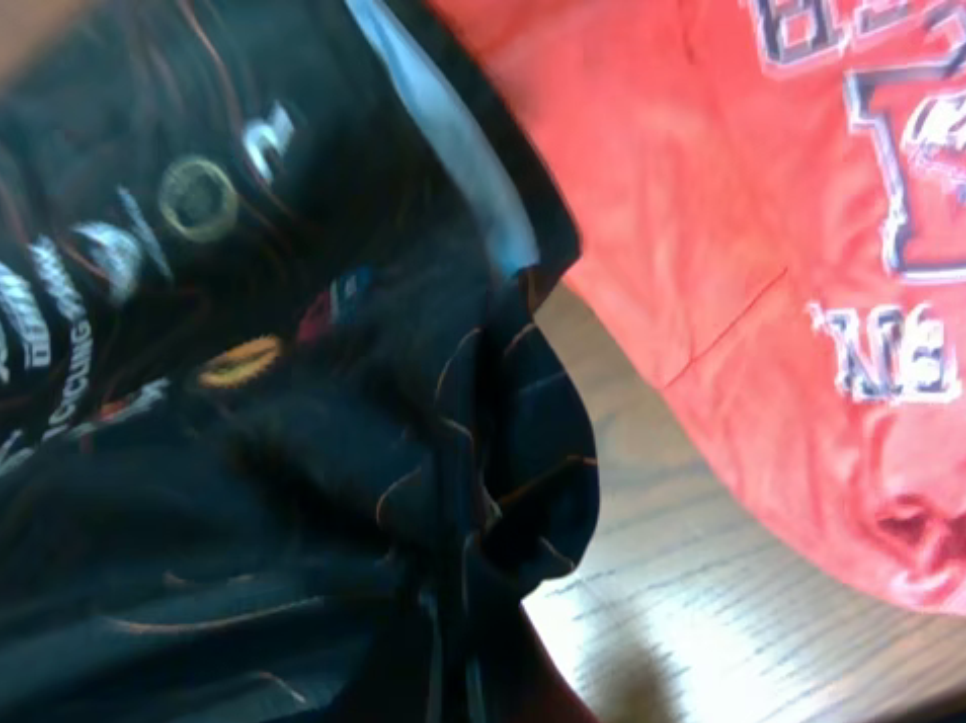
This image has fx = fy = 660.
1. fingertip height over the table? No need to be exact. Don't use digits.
twenty-five centimetres
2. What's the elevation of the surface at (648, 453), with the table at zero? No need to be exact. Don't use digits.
zero centimetres
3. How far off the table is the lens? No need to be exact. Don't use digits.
thirty-four centimetres
